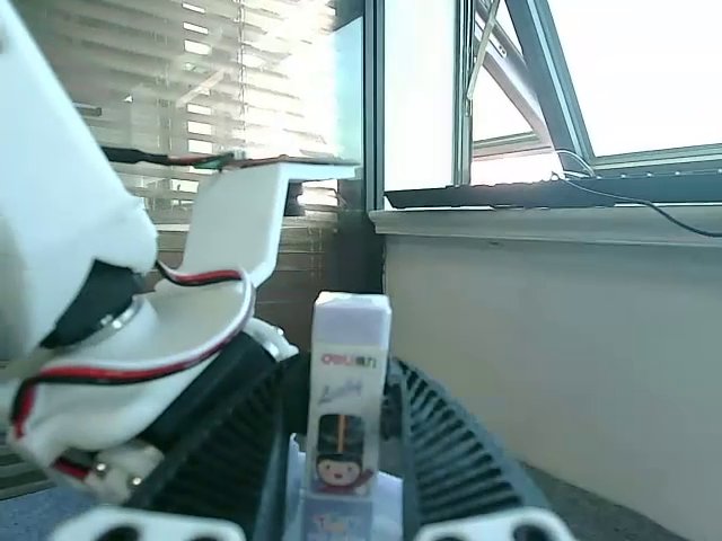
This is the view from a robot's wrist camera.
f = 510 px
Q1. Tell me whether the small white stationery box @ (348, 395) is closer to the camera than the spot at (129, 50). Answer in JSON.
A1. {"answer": true}

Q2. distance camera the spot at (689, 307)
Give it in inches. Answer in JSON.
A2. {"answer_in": 15.5}

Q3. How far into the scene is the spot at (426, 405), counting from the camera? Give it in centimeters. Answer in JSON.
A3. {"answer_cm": 10.7}

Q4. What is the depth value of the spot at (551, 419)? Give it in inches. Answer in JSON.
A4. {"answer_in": 20.0}

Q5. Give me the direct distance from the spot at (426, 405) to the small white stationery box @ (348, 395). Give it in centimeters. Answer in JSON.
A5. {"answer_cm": 1.7}

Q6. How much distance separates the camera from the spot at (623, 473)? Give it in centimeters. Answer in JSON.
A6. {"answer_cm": 45.1}

